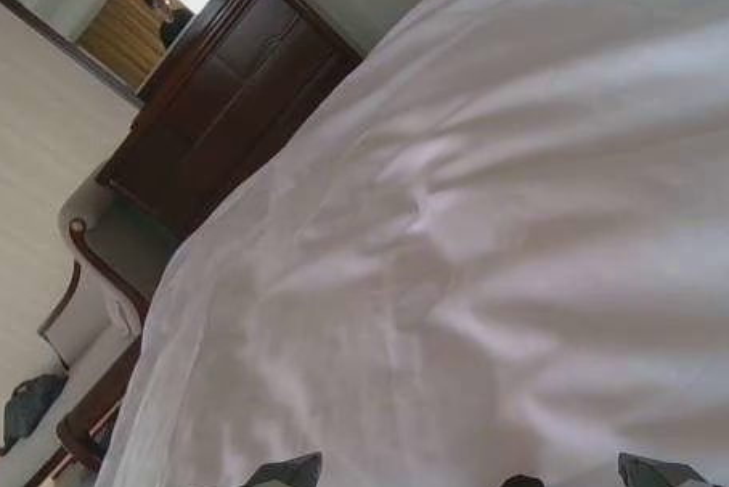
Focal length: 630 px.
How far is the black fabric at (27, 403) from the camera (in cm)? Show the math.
Physical size ≈ 42.4 cm
Opposite edges: (3, 438), (49, 375)
Size in pixels = √((49 − 3)² + (438 − 375)²) = 78 px
Distance = focal length × physical size ÷ size in pixels = 630 × 42.4 ÷ 78 = 342.5 cm
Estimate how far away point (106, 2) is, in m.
2.733
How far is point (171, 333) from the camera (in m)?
1.073
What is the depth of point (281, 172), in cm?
113.5
